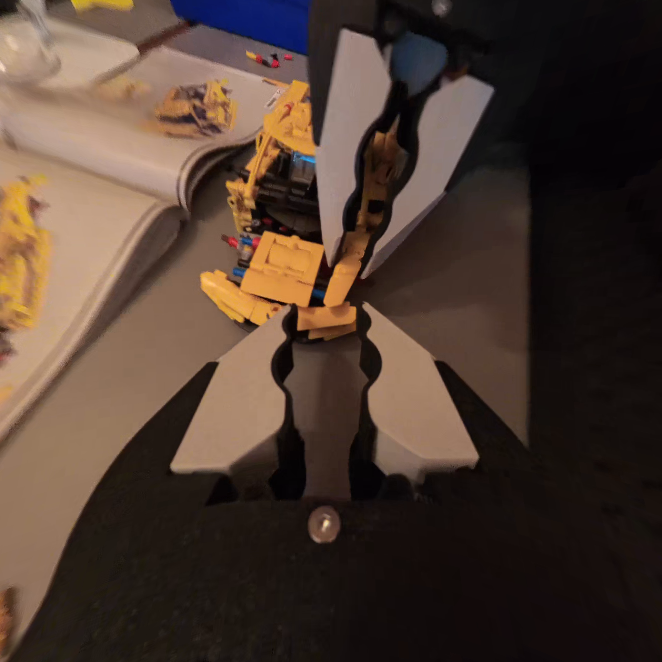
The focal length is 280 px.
Measured in 3D, the distance from the surface at (97, 334) to the surface at (417, 355) is 7.8 inches.
In this image, the depth of the surface at (592, 322) is roughly 7.9 inches.
Measured point to point, the surface at (290, 32) and the surface at (276, 354) are 19.9 inches apart.
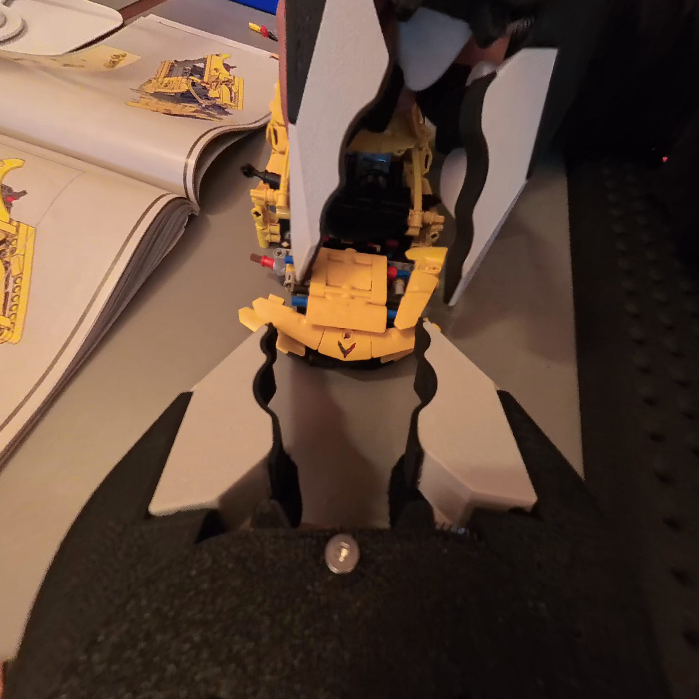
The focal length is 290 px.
Measured in 3D, the distance from the surface at (518, 501) to the surface at (553, 352) is 7.1 inches.
In this image, the depth of the surface at (181, 14) is roughly 13.3 inches.
Measured point to point, the surface at (563, 436) and the surface at (575, 115) are 11.3 inches apart.
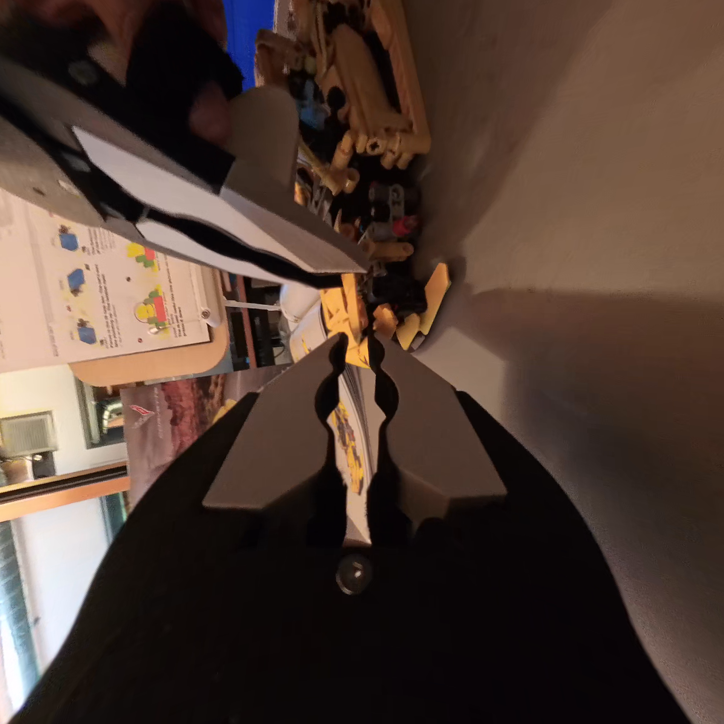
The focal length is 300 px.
Measured in 3D, the distance from the surface at (723, 312) to the surface at (467, 549) is 2.9 inches.
In this image, the depth of the surface at (343, 114) is roughly 5.3 inches.
Measured point to point, the surface at (362, 19) and the surface at (405, 497) are 8.5 inches apart.
